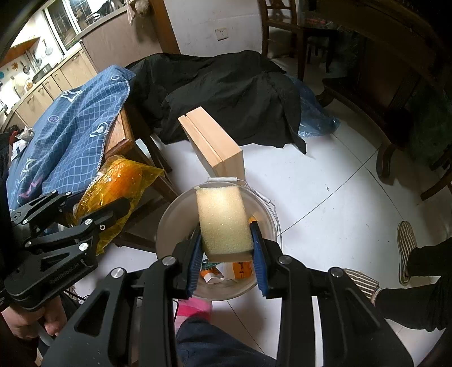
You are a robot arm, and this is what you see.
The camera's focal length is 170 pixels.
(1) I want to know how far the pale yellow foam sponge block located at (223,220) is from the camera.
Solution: 10.9 cm
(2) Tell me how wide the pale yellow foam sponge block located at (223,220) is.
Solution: 3.0 cm
